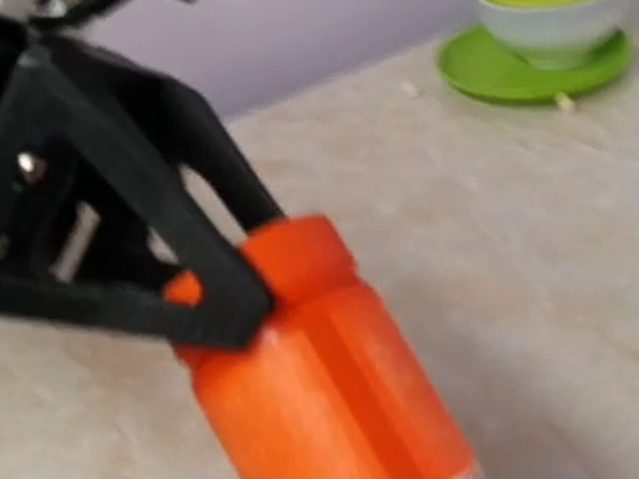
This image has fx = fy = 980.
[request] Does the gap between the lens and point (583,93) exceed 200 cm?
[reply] No
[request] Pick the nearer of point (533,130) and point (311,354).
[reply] Point (311,354)
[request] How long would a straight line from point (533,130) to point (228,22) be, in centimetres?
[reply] 27.3 cm
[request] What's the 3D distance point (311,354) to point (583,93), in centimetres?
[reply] 54.1 cm
